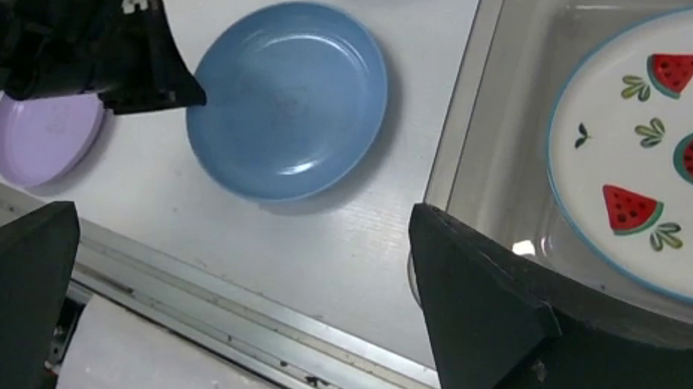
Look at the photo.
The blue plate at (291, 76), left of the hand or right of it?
Right, that's it.
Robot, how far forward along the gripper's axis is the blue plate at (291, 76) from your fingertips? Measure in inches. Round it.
Still 13 in.
